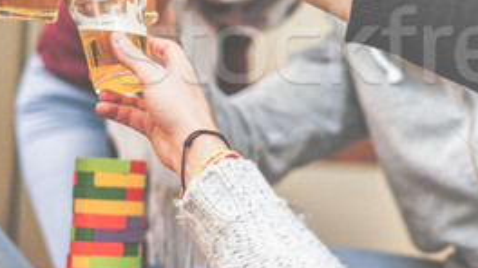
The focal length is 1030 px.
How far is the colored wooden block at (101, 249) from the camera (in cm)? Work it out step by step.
Edge pixels: (70, 248), (141, 250)
Physical size ~ 7.3 cm
Size in the image = sqrt((141 - 70)**2 + (250 - 248)**2) = 71 px
Distance = focal length * physical size / size in the image = 1030 * 7.3 / 71 = 105.9 cm
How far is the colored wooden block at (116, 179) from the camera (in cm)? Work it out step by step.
Edge pixels: (93, 179), (145, 181)
Physical size ~ 5.3 cm
Size in the image = sqrt((145 - 93)**2 + (181 - 179)**2) = 52 px
Distance = focal length * physical size / size in the image = 1030 * 5.3 / 52 = 105.0 cm
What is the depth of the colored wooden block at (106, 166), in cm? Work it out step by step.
Edge pixels: (75, 164), (146, 166)
Physical size ~ 7.4 cm
Size in the image = sqrt((146 - 75)**2 + (166 - 164)**2) = 71 px
Distance = focal length * physical size / size in the image = 1030 * 7.4 / 71 = 107.4 cm
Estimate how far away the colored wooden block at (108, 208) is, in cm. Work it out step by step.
Edge pixels: (73, 206), (143, 209)
Physical size ~ 7.2 cm
Size in the image = sqrt((143 - 73)**2 + (209 - 206)**2) = 70 px
Distance = focal length * physical size / size in the image = 1030 * 7.2 / 70 = 105.9 cm
